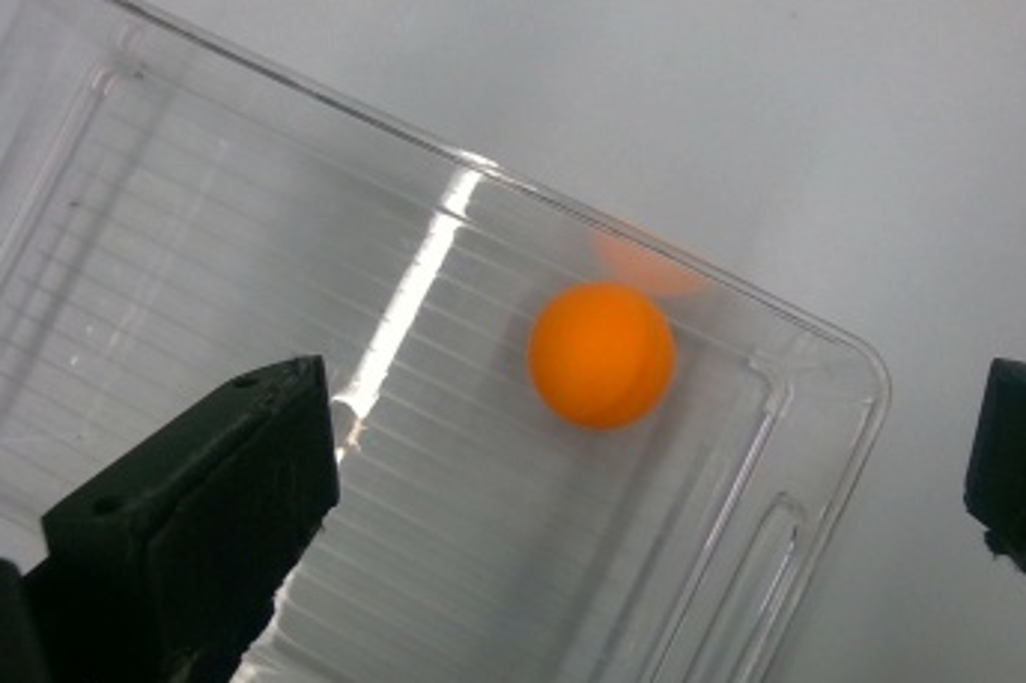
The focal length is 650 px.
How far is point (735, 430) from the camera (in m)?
0.206
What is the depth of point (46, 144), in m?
0.227
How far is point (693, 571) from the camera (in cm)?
20.4
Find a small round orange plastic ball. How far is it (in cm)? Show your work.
Position in the image: (600, 350)
Edge pixels: (529, 356), (672, 356)
Span in pixels = 672 - 529 = 143 px
True span ≈ 3.8 cm
Distance = focal length * true span / span in pixels = 650 * 3.8 / 143 = 17.3 cm
